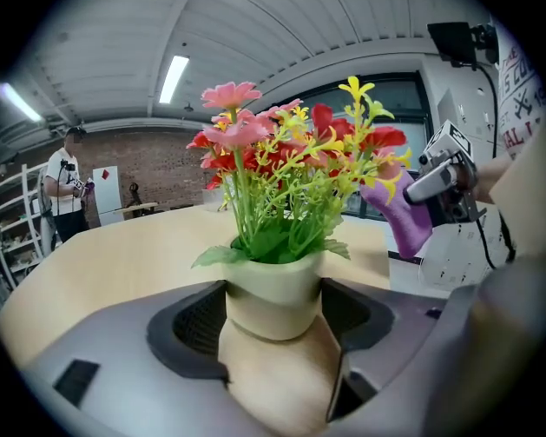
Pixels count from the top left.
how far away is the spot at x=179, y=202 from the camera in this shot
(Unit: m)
About 3.215 meters.
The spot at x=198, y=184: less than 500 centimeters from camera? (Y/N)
Y.
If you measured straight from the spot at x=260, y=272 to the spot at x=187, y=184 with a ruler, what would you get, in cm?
About 415.9 centimeters.
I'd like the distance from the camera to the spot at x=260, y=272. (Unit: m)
About 0.061 meters.
